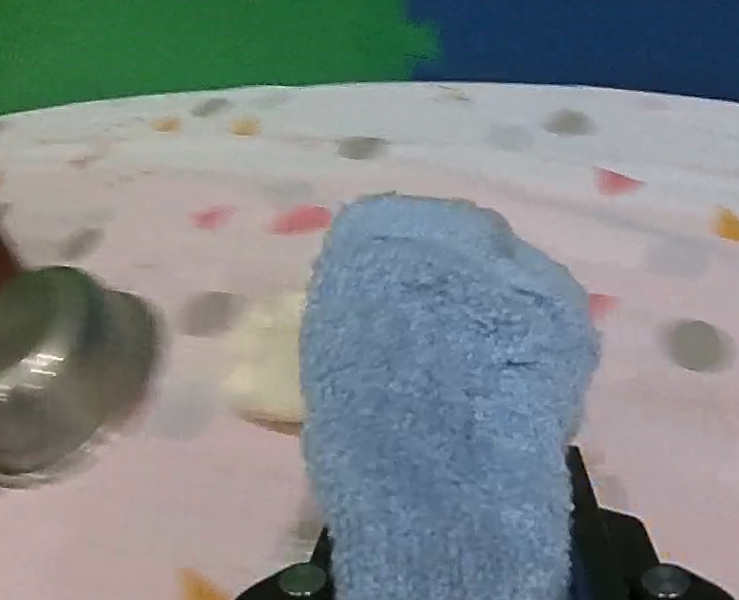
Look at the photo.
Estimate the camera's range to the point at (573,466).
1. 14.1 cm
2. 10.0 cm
2
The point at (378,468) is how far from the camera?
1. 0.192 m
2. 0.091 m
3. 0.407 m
2
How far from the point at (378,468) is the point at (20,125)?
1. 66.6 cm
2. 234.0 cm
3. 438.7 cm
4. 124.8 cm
1
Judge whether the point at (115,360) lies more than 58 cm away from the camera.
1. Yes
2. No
2
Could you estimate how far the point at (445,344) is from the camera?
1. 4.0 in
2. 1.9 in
1
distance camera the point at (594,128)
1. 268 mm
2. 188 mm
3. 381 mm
3
